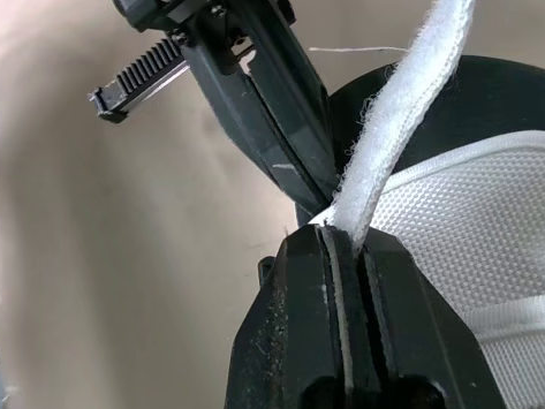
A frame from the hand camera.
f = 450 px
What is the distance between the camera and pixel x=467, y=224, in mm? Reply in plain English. 108 millimetres.
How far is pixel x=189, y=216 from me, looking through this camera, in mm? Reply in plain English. 185 millimetres.
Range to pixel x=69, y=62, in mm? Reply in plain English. About 259 millimetres from the camera.
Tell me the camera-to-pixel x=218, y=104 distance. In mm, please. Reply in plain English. It's about 138 millimetres away.
